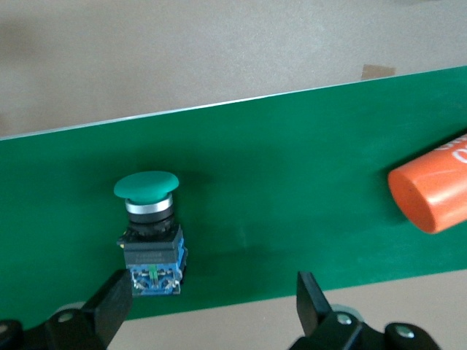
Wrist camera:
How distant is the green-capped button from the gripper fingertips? 2.8 inches.
